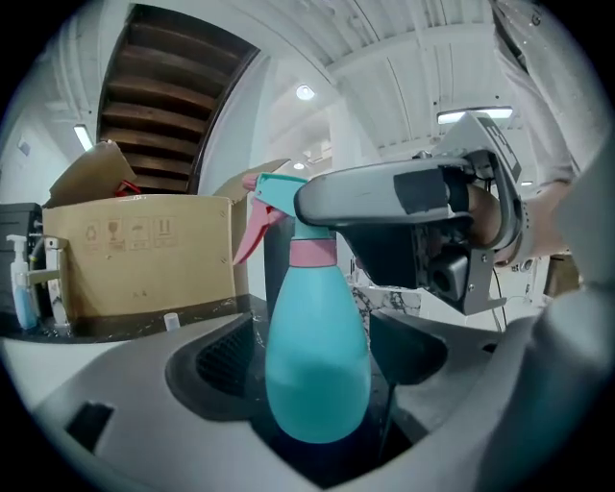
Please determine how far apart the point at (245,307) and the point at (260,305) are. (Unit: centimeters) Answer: I get 3.9cm.
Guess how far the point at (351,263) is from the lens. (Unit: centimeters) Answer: Estimated at 87.0cm.
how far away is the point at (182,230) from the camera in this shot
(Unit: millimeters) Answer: Estimated at 270mm.
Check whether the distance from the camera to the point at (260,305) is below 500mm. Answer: Yep.
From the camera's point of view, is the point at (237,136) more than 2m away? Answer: Nope.
